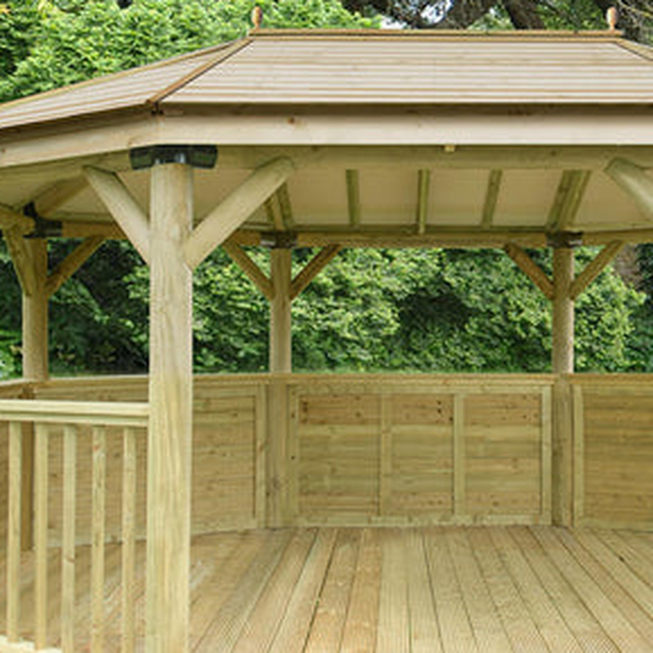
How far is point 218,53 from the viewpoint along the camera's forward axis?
557 cm

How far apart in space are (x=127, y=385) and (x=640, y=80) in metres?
4.45

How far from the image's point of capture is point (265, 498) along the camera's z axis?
817 centimetres

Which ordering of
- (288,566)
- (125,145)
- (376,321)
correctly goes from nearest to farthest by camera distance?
(125,145)
(288,566)
(376,321)

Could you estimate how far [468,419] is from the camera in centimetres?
810

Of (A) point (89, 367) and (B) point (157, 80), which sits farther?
(A) point (89, 367)

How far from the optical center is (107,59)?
11608 millimetres

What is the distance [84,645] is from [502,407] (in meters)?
3.96

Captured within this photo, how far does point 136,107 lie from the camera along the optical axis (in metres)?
4.36

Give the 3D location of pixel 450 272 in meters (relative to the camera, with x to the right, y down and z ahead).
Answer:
(1.47, -0.63, 12.23)

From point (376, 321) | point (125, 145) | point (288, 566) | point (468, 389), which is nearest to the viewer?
point (125, 145)

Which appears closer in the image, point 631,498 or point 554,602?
point 554,602

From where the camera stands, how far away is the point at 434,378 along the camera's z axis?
26.5ft

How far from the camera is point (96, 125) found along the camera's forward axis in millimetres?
4592

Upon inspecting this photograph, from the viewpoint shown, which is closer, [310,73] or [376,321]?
[310,73]

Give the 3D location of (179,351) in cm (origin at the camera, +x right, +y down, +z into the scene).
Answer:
(-60, 11, 438)

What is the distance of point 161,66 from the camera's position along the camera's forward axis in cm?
567

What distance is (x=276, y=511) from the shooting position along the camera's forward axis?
8.18 metres

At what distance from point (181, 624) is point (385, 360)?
830cm

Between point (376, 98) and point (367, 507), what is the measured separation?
449 centimetres

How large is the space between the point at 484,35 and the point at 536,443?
3.41 meters

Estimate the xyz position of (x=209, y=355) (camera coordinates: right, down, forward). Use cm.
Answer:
(-132, 35, 1209)

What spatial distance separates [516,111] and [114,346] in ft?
31.7
